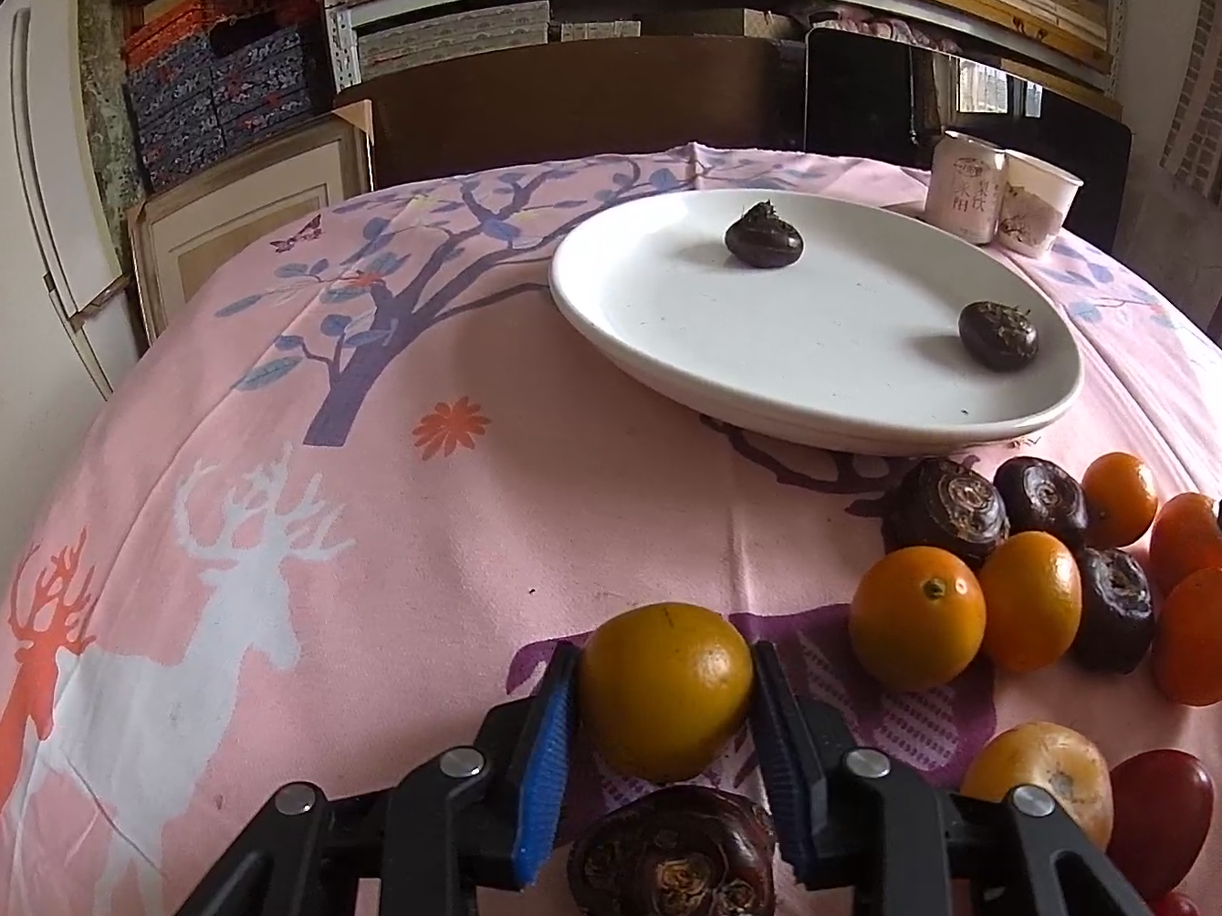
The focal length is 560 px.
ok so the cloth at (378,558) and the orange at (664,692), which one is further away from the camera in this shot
My answer is the cloth.
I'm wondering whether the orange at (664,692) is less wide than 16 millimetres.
Nope
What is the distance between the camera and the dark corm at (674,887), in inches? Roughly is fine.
The camera is 4 inches from the dark corm at (674,887).
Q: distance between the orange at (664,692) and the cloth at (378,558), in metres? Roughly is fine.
Close to 0.12 metres.
